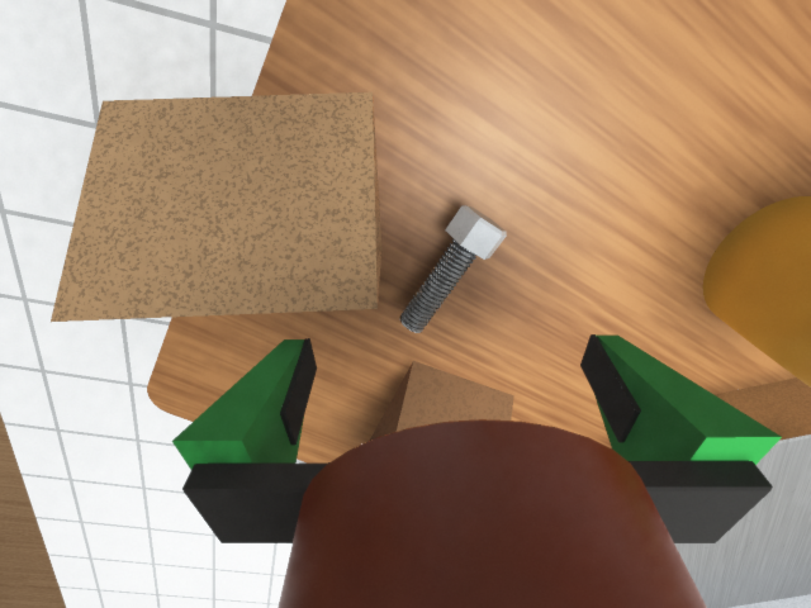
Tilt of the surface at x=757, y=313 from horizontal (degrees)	86°
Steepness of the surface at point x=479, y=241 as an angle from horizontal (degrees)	0°
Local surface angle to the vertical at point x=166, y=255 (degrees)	46°
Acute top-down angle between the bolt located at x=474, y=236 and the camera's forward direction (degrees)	35°
